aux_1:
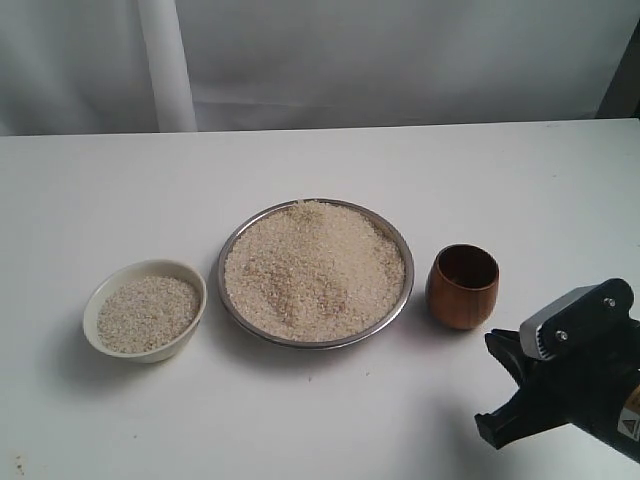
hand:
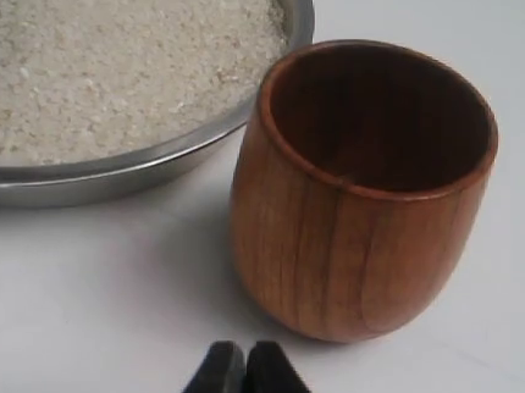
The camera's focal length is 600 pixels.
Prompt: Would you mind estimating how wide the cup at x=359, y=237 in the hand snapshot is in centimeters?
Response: 6.8

